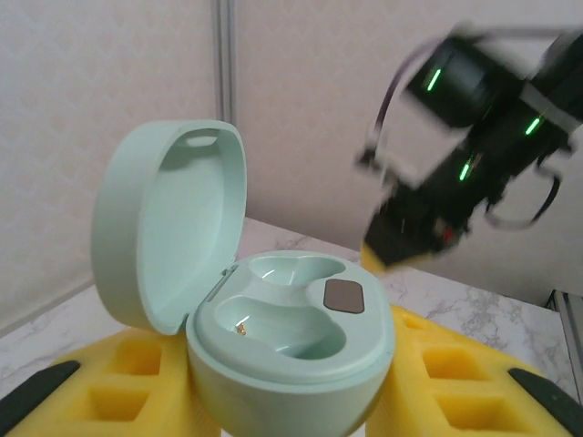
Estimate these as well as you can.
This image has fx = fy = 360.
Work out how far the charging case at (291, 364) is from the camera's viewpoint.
6.1 cm

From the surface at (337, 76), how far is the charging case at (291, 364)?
70.6 cm

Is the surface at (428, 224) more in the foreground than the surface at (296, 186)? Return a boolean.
true

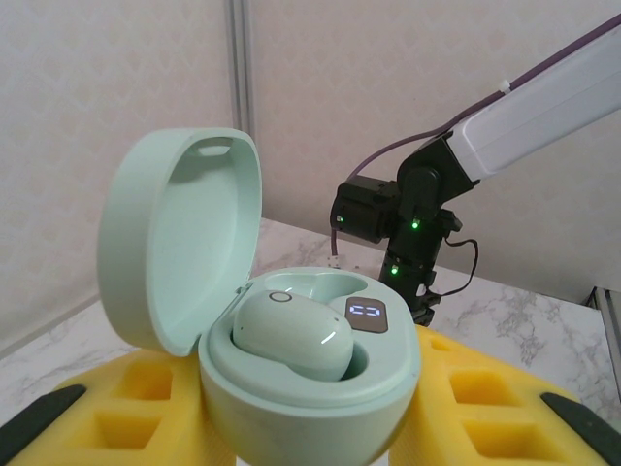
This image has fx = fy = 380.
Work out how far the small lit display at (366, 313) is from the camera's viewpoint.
8.6 cm

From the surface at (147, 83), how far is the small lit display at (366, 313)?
65.6 cm

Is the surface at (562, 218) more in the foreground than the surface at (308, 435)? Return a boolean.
false

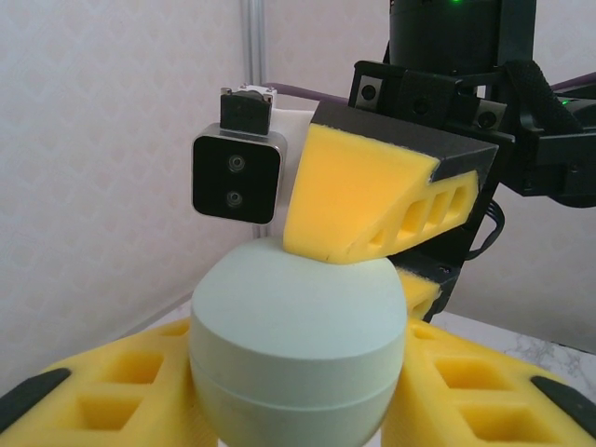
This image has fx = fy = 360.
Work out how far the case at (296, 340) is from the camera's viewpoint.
6.0 cm

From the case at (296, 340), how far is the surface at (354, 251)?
2.6 cm

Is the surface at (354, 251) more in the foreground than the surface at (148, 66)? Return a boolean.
true

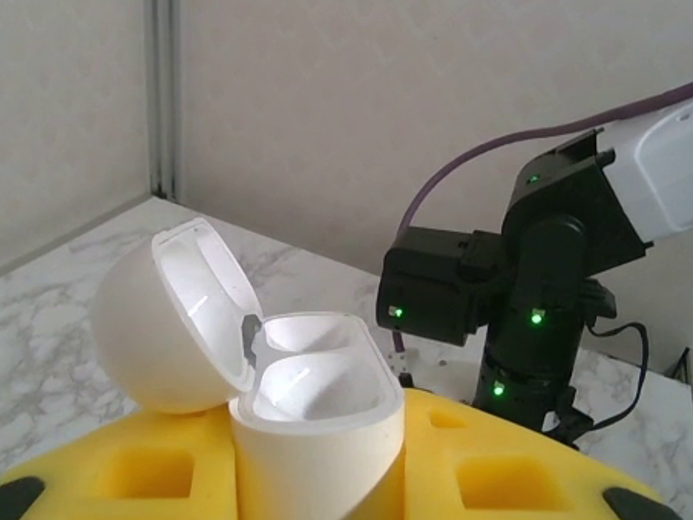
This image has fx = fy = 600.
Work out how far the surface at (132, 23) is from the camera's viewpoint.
74.8 cm

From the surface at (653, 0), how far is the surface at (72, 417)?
64.9 cm

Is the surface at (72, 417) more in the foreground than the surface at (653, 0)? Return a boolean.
true

